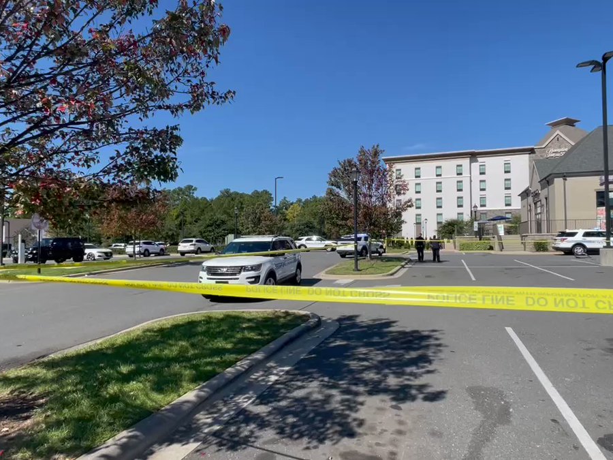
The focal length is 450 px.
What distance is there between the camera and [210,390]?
4.83 metres

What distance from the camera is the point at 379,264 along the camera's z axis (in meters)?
22.5

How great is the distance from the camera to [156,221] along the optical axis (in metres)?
34.2

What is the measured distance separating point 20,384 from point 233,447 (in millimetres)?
2889

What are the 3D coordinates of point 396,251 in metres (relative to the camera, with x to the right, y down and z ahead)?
(8.08, 1.98, 41.09)

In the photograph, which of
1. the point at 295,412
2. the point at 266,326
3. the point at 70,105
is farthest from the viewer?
the point at 266,326

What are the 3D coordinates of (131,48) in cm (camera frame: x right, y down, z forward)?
(-164, -170, 425)

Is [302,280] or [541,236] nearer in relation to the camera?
[302,280]

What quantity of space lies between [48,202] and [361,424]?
3.41 metres

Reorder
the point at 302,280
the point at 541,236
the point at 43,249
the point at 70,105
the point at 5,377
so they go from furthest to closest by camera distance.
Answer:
the point at 541,236 → the point at 43,249 → the point at 302,280 → the point at 5,377 → the point at 70,105

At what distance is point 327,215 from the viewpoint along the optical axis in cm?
2477

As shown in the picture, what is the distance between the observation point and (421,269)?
847 inches

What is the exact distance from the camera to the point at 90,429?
3.77 meters

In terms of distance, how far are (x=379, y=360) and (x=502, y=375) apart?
1542 mm

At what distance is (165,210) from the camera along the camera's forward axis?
3131 cm

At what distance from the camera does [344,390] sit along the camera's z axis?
5005 mm

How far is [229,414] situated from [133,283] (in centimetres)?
224

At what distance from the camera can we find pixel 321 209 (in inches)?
1015

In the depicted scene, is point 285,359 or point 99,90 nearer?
point 99,90

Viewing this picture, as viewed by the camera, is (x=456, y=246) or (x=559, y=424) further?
(x=456, y=246)

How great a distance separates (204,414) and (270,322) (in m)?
4.03

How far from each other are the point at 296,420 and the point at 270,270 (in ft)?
25.6

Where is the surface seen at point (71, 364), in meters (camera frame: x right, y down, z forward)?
(-3.00, 1.72, 5.80)
